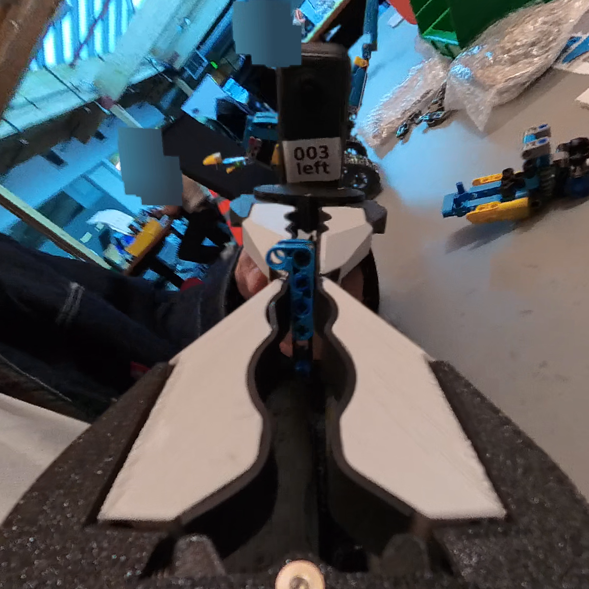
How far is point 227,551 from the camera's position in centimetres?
7.0

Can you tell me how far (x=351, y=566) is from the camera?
19.8cm

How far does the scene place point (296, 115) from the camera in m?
0.270

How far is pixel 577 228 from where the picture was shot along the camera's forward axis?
0.240m

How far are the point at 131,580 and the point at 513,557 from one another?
53mm

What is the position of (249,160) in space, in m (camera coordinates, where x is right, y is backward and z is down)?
(-0.055, -0.527, -0.165)

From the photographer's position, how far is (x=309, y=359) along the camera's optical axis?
0.145 metres

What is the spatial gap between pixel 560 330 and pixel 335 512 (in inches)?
7.24

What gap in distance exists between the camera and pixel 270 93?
305.6cm

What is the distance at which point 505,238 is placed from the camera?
281mm

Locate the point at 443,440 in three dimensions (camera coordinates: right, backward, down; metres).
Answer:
(0.028, -0.073, 0.027)

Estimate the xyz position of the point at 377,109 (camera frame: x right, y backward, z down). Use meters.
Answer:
(0.129, -0.647, -0.279)

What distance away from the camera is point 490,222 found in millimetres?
287

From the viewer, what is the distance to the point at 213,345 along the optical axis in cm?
10.0
